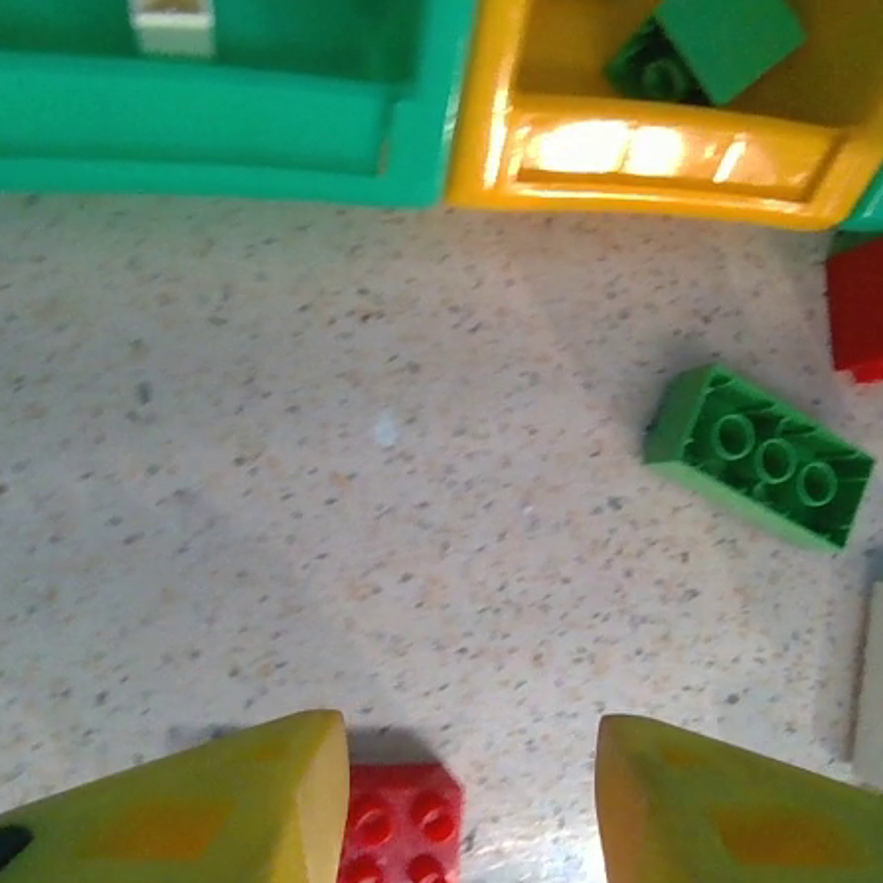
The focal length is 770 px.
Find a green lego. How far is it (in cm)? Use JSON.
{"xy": [722, 439], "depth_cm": 23.0}
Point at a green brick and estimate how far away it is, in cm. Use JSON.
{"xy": [729, 40], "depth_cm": 20.9}
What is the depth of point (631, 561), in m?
0.234
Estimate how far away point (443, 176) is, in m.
0.186
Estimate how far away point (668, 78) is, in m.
0.222
